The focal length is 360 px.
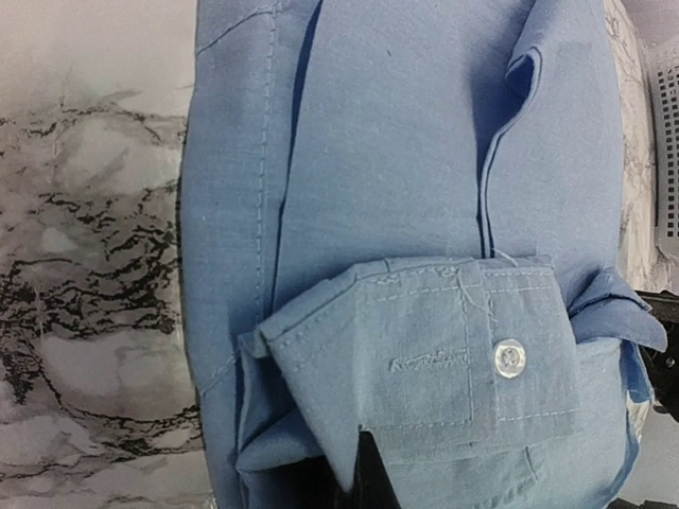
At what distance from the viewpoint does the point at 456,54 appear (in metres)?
0.10

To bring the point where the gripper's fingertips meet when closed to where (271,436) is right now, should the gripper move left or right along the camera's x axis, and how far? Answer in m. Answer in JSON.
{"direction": "left", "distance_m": 0.018}

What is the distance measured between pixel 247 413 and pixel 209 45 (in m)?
0.09

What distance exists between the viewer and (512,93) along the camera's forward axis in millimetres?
121

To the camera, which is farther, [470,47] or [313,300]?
[470,47]

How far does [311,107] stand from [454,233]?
57mm

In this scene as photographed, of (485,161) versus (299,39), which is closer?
(299,39)

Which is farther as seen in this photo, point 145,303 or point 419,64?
point 419,64

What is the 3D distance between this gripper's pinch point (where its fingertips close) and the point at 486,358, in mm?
46

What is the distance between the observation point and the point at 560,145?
143 millimetres

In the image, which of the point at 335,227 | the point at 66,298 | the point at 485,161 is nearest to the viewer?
the point at 66,298

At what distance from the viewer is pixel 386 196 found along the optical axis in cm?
9.1

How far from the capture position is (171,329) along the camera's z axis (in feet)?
0.24

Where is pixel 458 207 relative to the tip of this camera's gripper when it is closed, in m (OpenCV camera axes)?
(0.034, -0.070, 0.013)

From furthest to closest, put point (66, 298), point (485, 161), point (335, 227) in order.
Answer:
point (485, 161) > point (335, 227) > point (66, 298)

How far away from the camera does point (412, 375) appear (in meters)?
0.09

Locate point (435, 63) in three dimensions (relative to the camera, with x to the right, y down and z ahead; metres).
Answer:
(0.027, -0.061, 0.096)

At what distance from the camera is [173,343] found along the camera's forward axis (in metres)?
0.07

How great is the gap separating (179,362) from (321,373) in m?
0.03

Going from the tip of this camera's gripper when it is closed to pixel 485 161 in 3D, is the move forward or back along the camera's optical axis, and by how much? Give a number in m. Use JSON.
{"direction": "forward", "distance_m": 0.018}

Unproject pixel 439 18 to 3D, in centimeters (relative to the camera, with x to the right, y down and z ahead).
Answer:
(3.0, -7.9, 9.5)

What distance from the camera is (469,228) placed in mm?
109

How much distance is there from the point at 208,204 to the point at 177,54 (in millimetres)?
37

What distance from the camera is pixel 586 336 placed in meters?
0.15

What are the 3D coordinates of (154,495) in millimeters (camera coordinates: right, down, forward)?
(-51, 62, 72)

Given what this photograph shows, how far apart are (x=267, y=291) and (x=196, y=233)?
0.068 feet

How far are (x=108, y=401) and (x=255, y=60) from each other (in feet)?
0.28
